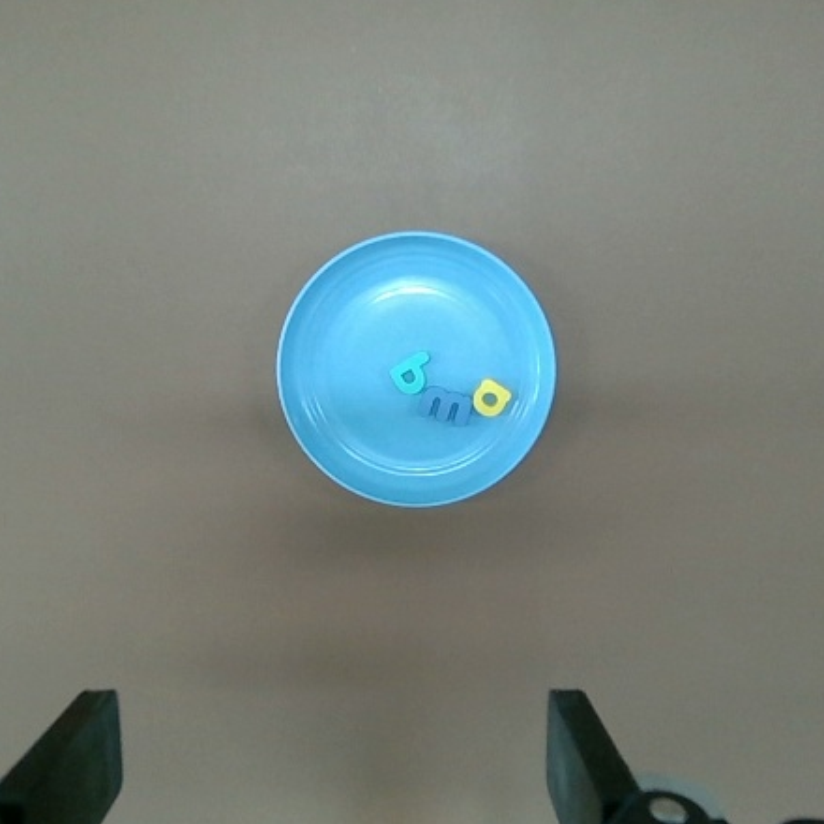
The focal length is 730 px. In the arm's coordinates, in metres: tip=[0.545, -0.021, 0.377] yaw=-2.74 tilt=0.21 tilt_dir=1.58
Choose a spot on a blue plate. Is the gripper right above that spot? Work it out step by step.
Blue plate: at (416, 353)
Where the gripper would land: (408, 373)
Gap right in the picture ≈ 0.006 m
Gap up in the picture ≈ 0.014 m
Picture right, in the arm's axes = (cos(yaw), sin(yaw)) = (cos(-2.74), sin(-2.74)) = (-0.920, -0.391)
Picture up, in the arm's axes = (-sin(yaw), cos(yaw)) = (0.391, -0.920)
Move = gap right · picture right + gap up · picture up = 0.006 · (-0.920, -0.391) + 0.014 · (0.391, -0.920) = (0.000, -0.015) m
Goal = tip + move = (0.545, -0.021) + (0.000, -0.015) = (0.545, -0.036) m
Distance to move = √(0.000² + (-0.015)²) = 0.015 m
Lined up (within 0.02 m)? 0.015 < 0.02, so yes
